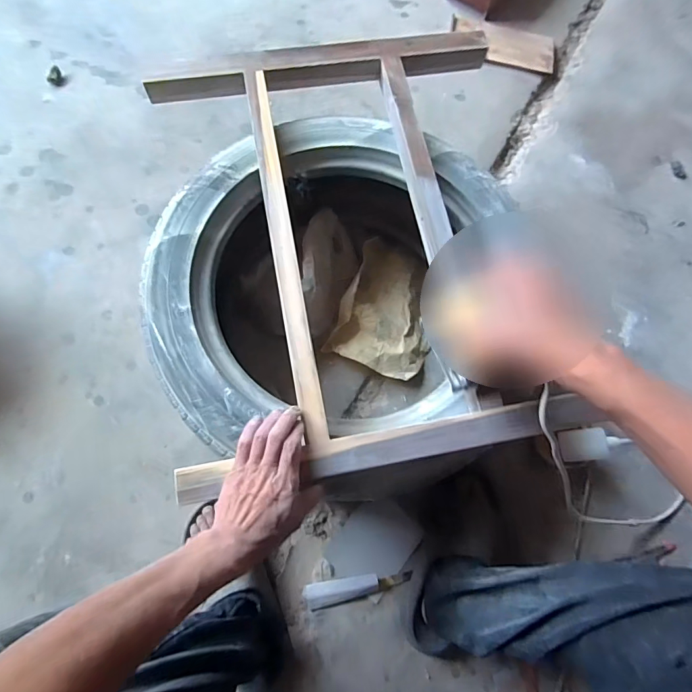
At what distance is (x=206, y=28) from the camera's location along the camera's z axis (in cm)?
105.4

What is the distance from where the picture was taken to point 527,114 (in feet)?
3.410

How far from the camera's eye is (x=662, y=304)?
0.885 m

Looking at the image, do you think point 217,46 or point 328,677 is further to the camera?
point 217,46

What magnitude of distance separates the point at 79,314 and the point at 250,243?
353 millimetres

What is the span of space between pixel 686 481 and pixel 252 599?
54.1 cm

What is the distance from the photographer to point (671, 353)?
0.860 m

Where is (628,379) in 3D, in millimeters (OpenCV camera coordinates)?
(219, 26, 342)

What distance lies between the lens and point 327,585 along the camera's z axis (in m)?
0.682

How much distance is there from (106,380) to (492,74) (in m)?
1.088

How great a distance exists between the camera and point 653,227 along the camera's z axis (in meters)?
0.942

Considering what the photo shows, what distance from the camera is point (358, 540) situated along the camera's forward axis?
71.8cm

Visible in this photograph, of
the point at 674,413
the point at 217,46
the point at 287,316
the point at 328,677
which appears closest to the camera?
the point at 674,413

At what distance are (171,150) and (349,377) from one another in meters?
0.620

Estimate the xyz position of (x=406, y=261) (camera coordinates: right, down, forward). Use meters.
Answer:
(0.117, -0.165, 0.860)

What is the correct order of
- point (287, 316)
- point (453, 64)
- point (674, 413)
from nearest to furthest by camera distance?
point (674, 413) → point (287, 316) → point (453, 64)

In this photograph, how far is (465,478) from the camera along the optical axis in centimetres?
70.3

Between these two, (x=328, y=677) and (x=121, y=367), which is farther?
(x=121, y=367)

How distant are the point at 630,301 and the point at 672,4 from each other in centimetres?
93.2

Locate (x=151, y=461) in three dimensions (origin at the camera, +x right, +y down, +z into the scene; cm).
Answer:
(-33.0, 19.6, 73.5)

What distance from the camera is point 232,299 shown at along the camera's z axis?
780 millimetres

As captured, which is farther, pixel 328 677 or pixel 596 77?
pixel 596 77

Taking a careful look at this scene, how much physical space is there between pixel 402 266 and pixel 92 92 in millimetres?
827
